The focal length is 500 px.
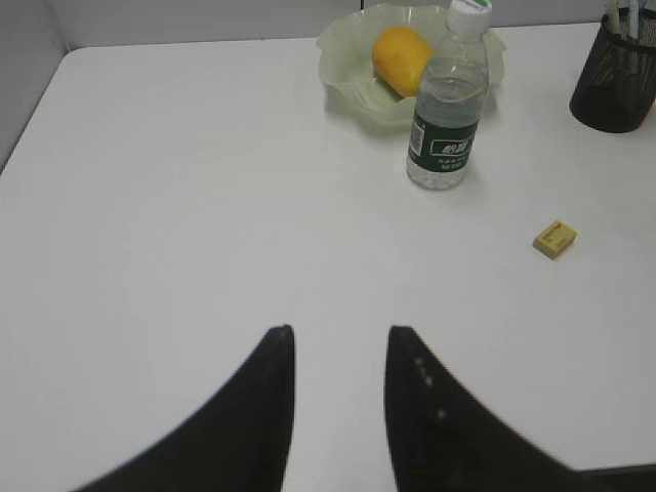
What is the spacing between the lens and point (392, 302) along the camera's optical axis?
1.334ft

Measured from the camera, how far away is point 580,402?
1.157ft

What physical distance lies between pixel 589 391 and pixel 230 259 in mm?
294

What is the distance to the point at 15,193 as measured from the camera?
1.618 feet

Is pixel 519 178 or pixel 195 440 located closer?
pixel 195 440

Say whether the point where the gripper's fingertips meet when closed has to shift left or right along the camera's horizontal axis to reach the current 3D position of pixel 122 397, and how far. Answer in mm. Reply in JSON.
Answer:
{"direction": "left", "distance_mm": 147}

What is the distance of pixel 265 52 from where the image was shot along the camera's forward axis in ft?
2.171

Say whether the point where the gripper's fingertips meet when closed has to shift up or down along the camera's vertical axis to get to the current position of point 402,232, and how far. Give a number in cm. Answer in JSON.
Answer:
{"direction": "up", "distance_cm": 3.2}

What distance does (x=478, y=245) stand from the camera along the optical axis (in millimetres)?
445

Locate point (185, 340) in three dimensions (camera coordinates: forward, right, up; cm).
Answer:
(38.6, -10.9, -8.6)

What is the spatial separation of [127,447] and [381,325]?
7.70 inches

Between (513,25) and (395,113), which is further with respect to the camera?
(513,25)

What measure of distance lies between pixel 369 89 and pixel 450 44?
20.3cm

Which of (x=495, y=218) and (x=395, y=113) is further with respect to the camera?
(x=395, y=113)

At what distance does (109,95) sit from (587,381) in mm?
569

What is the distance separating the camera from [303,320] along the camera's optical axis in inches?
15.61

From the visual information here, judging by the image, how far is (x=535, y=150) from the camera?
1.737 feet

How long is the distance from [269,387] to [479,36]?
0.377 metres

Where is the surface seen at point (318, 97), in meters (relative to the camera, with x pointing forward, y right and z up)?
(0.595, -0.012, 0.154)

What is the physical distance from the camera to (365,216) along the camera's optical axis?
47.0cm

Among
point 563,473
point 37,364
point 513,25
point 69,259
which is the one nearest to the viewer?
point 563,473

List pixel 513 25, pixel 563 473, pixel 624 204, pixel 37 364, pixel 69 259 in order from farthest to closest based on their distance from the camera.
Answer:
pixel 513 25, pixel 624 204, pixel 69 259, pixel 37 364, pixel 563 473

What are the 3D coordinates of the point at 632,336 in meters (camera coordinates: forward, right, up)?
(0.386, 0.231, -0.082)

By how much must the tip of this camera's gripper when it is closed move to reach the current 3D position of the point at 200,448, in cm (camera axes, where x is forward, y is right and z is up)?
(-4.9, -2.0, 0.5)

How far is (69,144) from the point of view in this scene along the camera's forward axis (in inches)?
21.34

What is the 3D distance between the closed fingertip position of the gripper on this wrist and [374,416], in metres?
0.247

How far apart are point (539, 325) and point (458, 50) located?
22.5 centimetres
